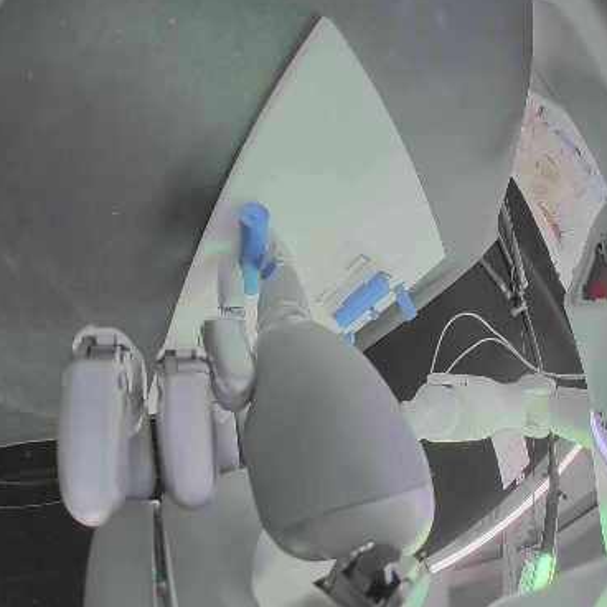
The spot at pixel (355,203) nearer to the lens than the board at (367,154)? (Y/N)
N.
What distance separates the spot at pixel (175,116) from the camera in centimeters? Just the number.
6.0
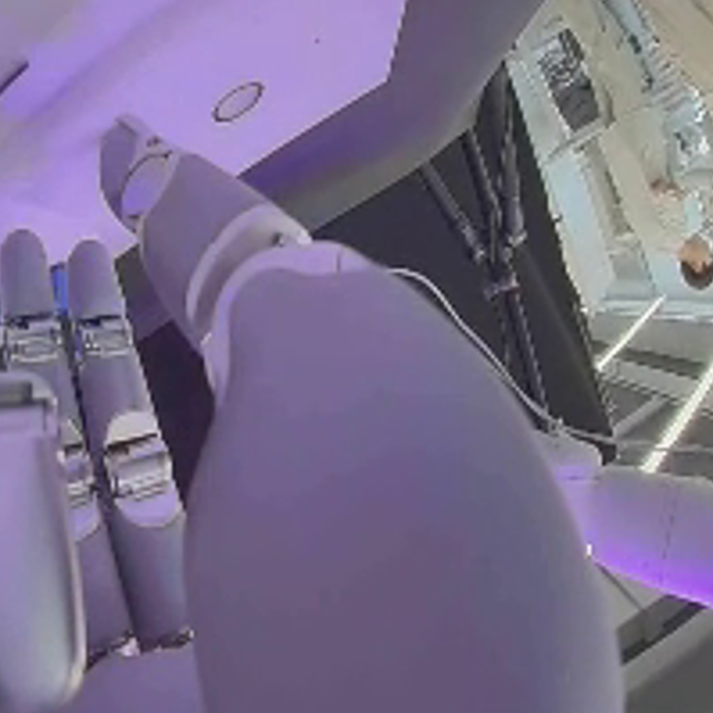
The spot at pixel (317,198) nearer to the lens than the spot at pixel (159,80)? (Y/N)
N.
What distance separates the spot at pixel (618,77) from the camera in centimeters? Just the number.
249.6
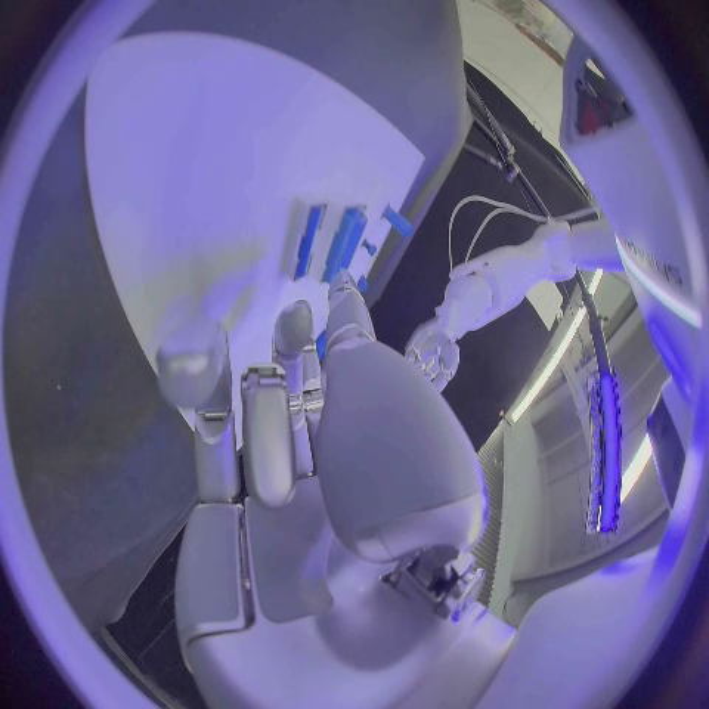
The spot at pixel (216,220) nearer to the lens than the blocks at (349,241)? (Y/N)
Y.
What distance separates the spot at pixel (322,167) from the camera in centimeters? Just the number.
11.3
